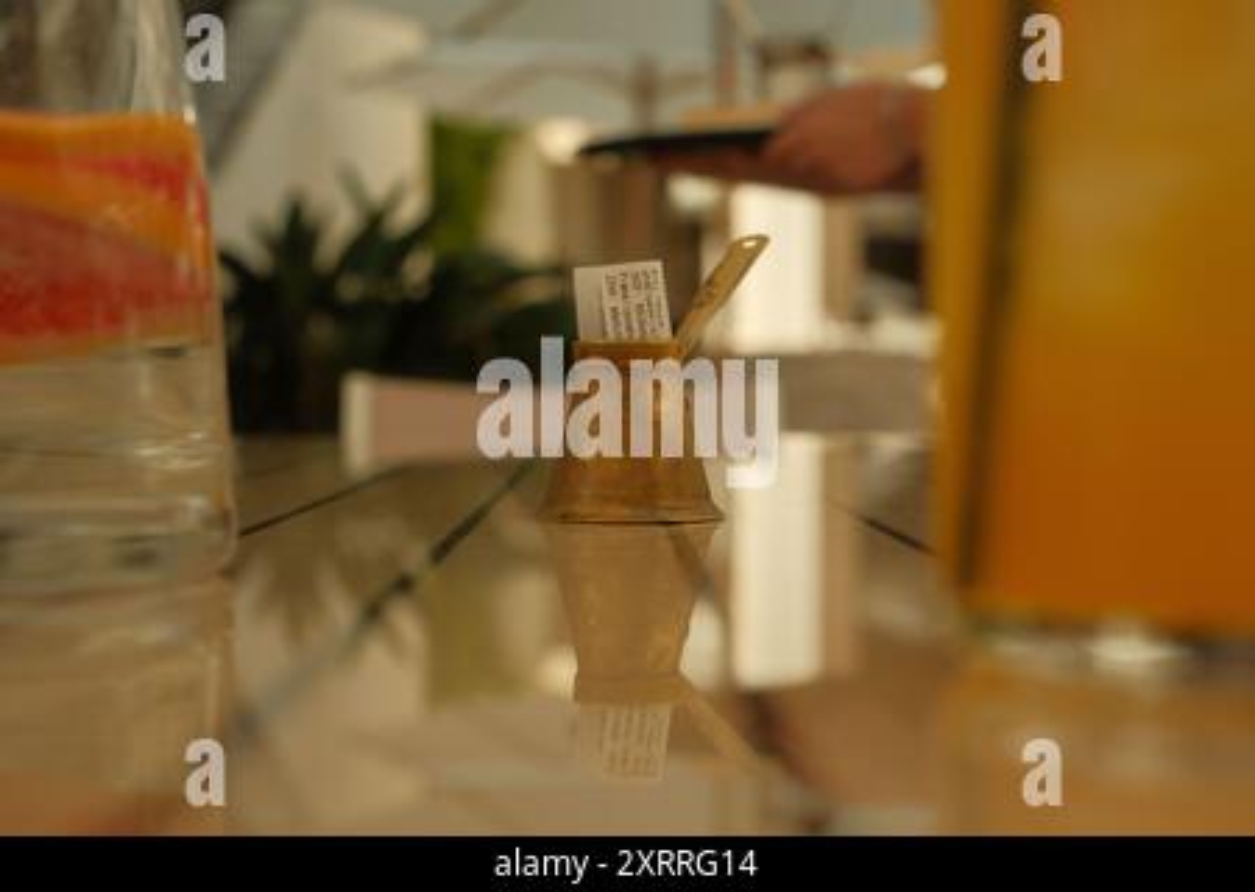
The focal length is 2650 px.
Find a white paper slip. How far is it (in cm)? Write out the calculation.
Position in the image: (623, 302)
Edge pixels: (575, 299), (667, 305)
Apparent span = √((667 - 575)² + (305 - 299)²) = 92 px
Actual span ≈ 3.6 cm
Distance from the camera = focal length · actual span / apparent span = 2650 · 3.6 / 92 = 103.7 cm
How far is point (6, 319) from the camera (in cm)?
84.3
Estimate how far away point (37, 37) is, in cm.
85.4
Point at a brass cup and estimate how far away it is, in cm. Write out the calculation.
Position in the image: (631, 472)
Edge pixels: (631, 341), (631, 522)
Apparent span = 522 - 341 = 181 px
Actual span ≈ 7.1 cm
Distance from the camera = focal length · actual span / apparent span = 2650 · 7.1 / 181 = 104.0 cm
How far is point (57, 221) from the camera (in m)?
0.845
